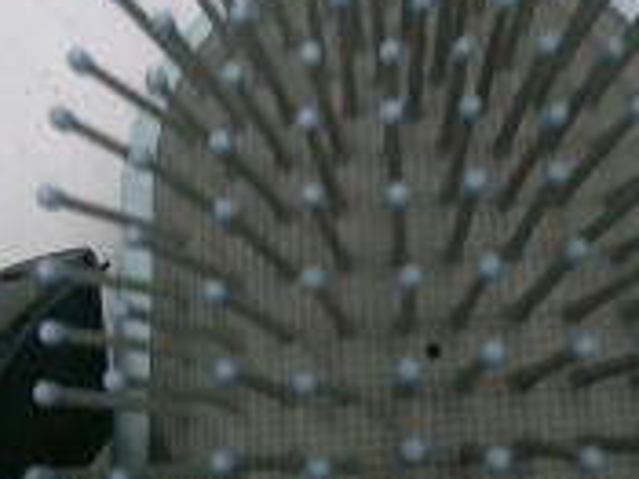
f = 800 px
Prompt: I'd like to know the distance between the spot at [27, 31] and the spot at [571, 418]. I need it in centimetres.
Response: 9.5 cm

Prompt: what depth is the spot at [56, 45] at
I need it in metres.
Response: 0.120 m

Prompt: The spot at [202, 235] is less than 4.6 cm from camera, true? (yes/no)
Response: no

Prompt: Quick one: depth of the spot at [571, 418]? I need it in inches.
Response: 3.0 in

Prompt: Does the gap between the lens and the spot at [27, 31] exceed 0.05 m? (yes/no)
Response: yes

